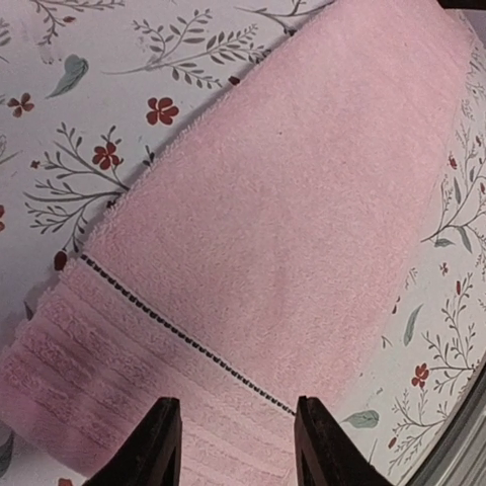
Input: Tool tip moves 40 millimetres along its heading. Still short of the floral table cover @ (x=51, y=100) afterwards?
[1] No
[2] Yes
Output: 2
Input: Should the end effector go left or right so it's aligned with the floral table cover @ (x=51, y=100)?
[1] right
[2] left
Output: 2
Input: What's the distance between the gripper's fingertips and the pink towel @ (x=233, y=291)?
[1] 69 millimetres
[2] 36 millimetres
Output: 1
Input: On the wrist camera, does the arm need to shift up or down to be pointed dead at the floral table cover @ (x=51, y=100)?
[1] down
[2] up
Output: 2
